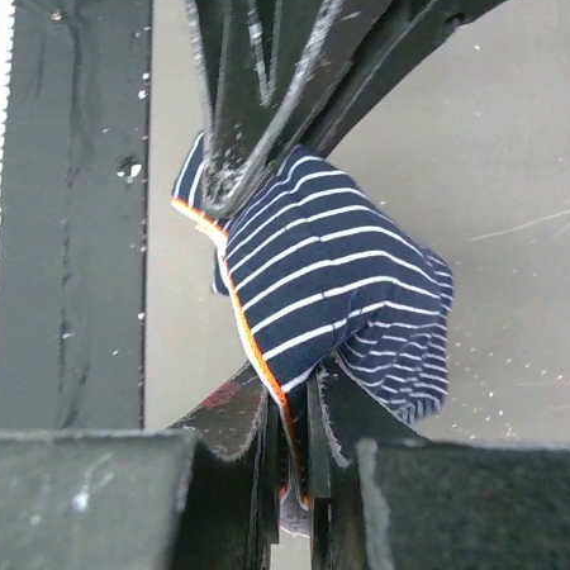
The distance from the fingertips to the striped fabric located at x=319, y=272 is 4 cm.
